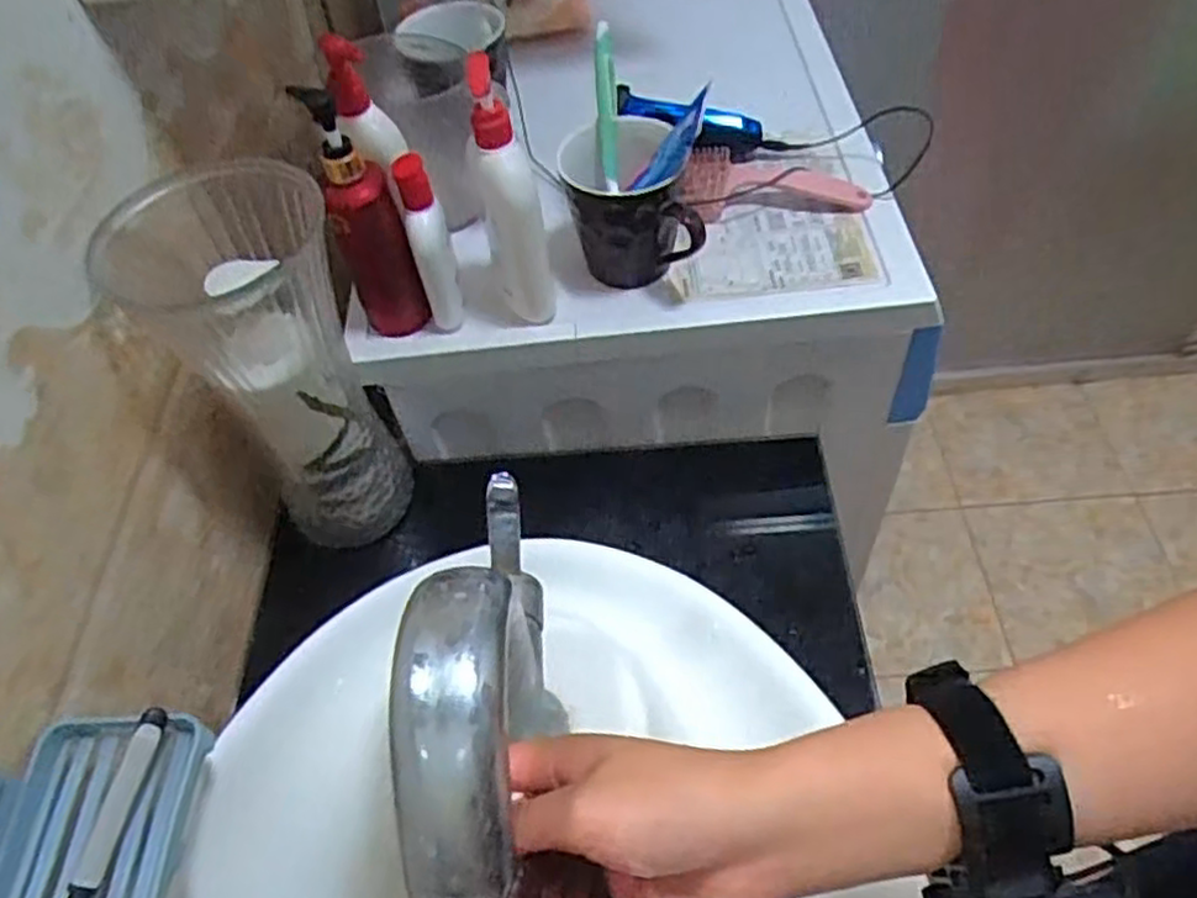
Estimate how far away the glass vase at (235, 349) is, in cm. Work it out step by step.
Opposite edges: (127, 196), (400, 522)
Actual span ≈ 31.5 cm
Span in pixels = √((400 - 127)² + (522 - 196)²) = 425 px
Focal length ≈ 860 px
Distance = focal length · actual span / span in pixels = 860 · 31.5 / 425 = 63.7 cm
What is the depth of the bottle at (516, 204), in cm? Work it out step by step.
Opposite edges: (472, 53), (539, 324)
Actual span ≈ 20.3 cm
Span in pixels = √((539 - 472)² + (324 - 53)²) = 279 px
Distance = focal length · actual span / span in pixels = 860 · 20.3 / 279 = 62.6 cm
